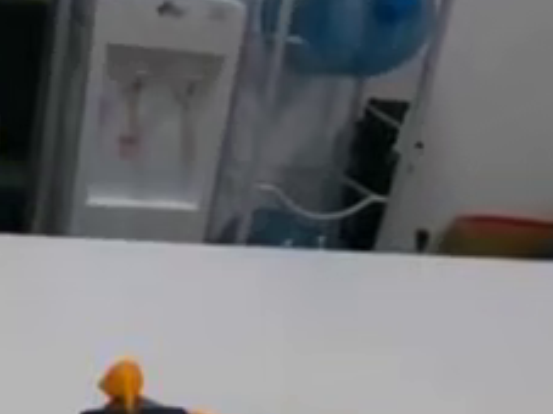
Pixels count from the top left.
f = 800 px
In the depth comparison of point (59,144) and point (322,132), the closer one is point (59,144).
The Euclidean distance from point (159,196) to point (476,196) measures 1.06 meters.
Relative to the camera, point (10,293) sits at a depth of 0.49 meters.
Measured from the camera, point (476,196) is 2.39 meters away.
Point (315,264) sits 0.64 meters from the camera.
